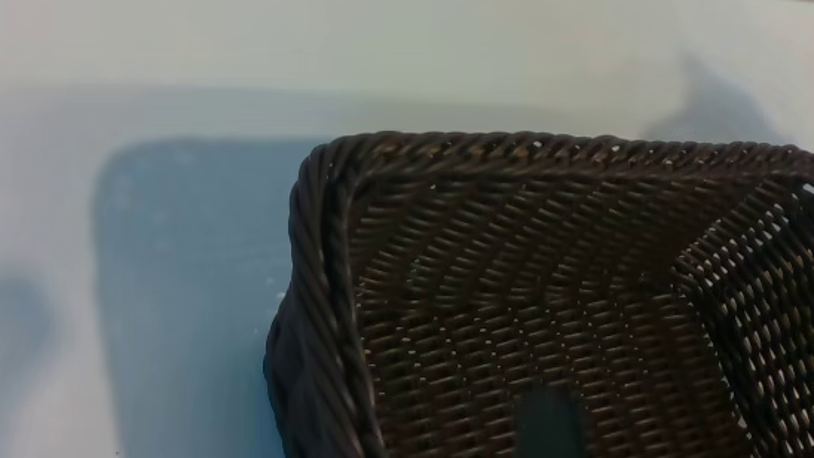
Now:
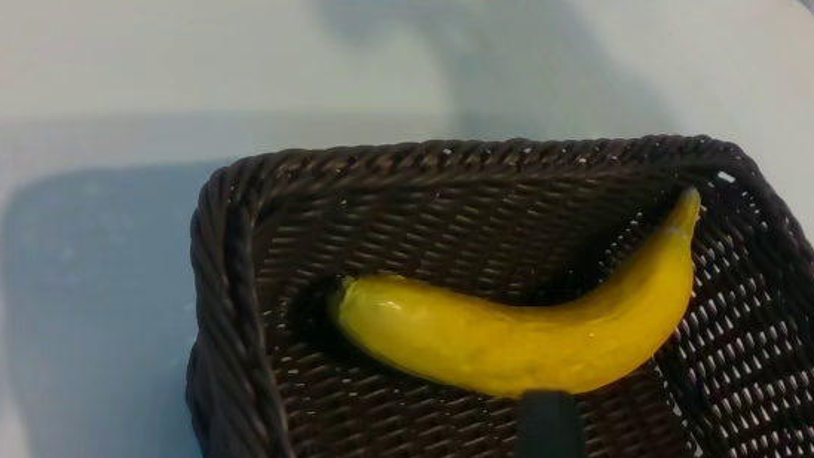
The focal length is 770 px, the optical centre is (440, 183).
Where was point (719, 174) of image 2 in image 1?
[804, 186]
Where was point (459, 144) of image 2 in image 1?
[550, 138]
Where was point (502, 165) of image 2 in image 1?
[590, 162]
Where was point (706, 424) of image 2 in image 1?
[771, 439]
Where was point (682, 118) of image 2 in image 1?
[757, 126]
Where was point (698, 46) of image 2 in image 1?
[777, 55]
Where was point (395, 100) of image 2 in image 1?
[473, 90]
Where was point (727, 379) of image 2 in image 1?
[796, 395]
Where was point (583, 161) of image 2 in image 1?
[669, 163]
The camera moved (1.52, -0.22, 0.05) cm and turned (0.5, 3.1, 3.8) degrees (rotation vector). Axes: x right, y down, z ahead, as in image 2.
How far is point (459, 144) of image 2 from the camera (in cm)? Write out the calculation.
Match in image 1: (550, 138)
Lens distortion: small
Without the rotation = (550, 138) rotated by (-0.5, -3.1, -3.8) degrees = (505, 139)
Parallax in x = 505 - 459 = 46 px
Pixels from centre = 505 - 440 = 65 px
Depth = (focal length × move right - pixels from centre × move ahead) / parallax = (770 × 1.52 - 65 × 0.05) / 46 = (1170.4 - 3.25) / 46 = 1167.15 / 46 = 25.4 cm
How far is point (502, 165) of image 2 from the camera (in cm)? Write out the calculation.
Match in image 1: (590, 162)
Lens distortion: small
Without the rotation = (590, 162) rotated by (-0.5, -3.1, -3.8) degrees = (546, 160)
Parallax in x = 546 - 502 = 44 px
Pixels from centre = 546 - 440 = 106 px
Depth = (focal length × move right - pixels from centre × move ahead) / parallax = (770 × 1.52 - 106 × 0.05) / 44 = (1170.4 - 5.3) / 44 = 1165.1 / 44 = 26.5 cm
